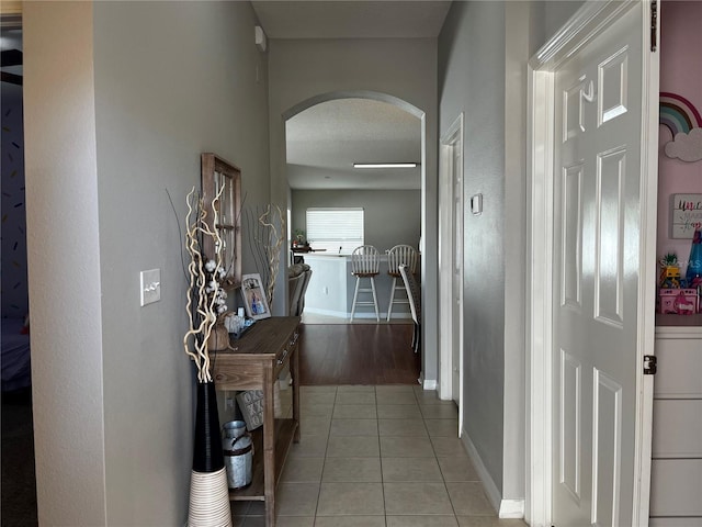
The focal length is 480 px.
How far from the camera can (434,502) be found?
7.81 feet

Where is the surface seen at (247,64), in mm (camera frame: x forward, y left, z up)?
(3287, 704, 1353)

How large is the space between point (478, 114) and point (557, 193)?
2.81 ft

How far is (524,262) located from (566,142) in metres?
0.54

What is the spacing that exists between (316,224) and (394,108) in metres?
7.07

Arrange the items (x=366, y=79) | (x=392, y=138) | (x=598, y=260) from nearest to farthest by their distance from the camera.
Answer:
(x=598, y=260)
(x=366, y=79)
(x=392, y=138)

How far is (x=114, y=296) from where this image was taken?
1.46 metres

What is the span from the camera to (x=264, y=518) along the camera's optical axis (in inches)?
88.5

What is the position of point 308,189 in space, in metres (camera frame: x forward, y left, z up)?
(12.34, 1.08, 1.89)

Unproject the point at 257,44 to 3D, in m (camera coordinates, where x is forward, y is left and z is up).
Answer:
(3.57, 0.69, 1.61)

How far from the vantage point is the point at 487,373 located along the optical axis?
8.23ft

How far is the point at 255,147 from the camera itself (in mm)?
3518

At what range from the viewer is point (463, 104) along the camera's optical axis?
10.0 ft

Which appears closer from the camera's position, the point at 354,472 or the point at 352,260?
the point at 354,472

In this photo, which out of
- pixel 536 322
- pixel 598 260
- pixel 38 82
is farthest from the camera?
pixel 536 322

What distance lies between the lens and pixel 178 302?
6.56 ft

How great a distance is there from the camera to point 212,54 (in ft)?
8.18

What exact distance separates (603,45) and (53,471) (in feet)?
7.27

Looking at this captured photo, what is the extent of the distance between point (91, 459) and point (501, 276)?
1759 mm

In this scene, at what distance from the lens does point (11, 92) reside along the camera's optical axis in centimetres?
419

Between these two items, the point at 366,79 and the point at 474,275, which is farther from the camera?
the point at 366,79

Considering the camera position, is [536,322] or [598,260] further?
[536,322]

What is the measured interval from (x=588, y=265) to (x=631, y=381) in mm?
456
